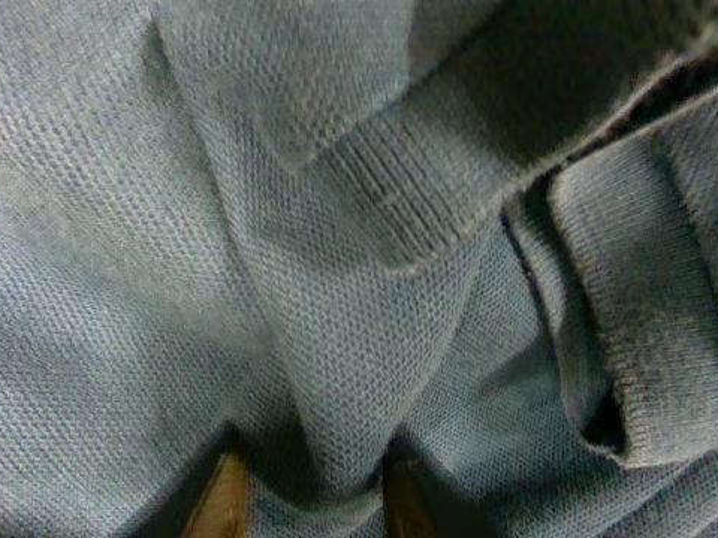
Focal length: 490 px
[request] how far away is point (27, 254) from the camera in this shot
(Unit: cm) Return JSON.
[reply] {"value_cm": 7.5}
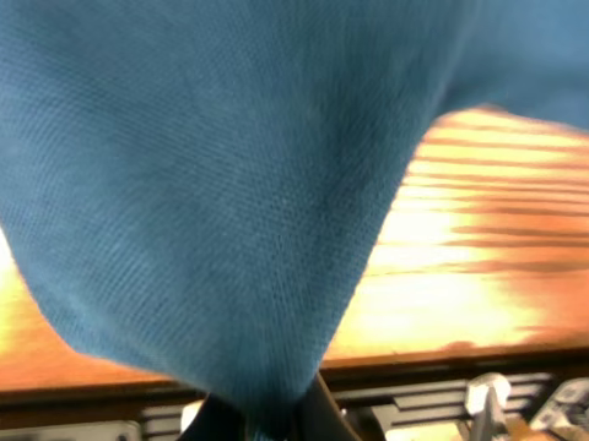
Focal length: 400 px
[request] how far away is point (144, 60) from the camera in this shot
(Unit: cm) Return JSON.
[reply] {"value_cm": 11.9}
